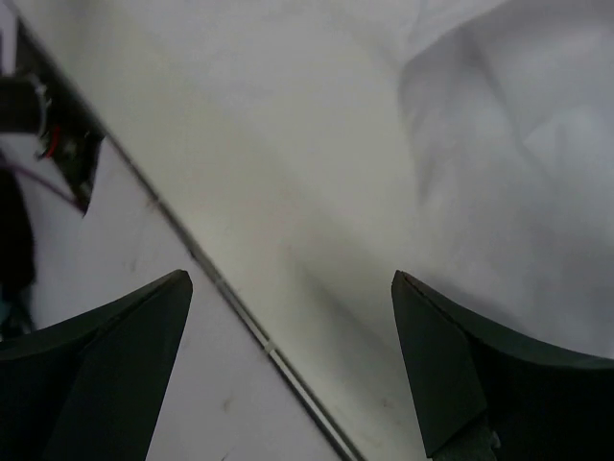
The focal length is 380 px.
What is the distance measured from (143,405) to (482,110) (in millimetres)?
167

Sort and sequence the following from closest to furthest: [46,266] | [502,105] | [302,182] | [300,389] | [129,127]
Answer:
[502,105]
[302,182]
[300,389]
[129,127]
[46,266]

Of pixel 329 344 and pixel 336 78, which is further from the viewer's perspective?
pixel 329 344

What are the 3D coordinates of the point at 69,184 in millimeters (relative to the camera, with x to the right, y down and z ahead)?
(-273, -59, 428)

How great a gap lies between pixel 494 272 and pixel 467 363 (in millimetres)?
100

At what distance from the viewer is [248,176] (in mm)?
251

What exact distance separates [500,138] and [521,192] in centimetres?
2.4

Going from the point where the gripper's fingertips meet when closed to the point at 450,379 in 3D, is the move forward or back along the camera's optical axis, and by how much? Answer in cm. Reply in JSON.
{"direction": "back", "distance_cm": 5.9}

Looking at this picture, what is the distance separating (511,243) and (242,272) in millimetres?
176

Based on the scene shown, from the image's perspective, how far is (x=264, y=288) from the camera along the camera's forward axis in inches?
10.26

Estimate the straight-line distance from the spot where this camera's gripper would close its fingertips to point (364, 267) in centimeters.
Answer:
7.0

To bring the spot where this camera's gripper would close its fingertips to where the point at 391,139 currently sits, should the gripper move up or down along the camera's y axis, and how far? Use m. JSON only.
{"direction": "up", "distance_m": 0.064}

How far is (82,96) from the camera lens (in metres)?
0.378

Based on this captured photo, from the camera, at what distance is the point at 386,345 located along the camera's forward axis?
20.8 cm

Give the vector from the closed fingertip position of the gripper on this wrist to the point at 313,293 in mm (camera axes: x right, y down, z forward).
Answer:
(10, 19, 84)

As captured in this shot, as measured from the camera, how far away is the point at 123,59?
0.321 m

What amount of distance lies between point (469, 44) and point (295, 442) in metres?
0.262

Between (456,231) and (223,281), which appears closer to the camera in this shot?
(456,231)

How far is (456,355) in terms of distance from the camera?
87 millimetres

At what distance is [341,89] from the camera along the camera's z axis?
198 millimetres

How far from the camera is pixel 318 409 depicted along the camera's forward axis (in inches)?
9.71

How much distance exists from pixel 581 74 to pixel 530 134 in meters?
0.026

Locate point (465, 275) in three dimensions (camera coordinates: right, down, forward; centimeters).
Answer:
(7.4, 1.8, 17.5)

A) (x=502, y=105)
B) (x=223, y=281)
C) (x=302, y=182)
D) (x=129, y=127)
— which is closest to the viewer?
(x=502, y=105)

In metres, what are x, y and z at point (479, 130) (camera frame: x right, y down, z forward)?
(0.074, -0.046, 0.161)

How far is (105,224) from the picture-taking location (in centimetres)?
39.1

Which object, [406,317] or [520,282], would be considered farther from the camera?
[520,282]
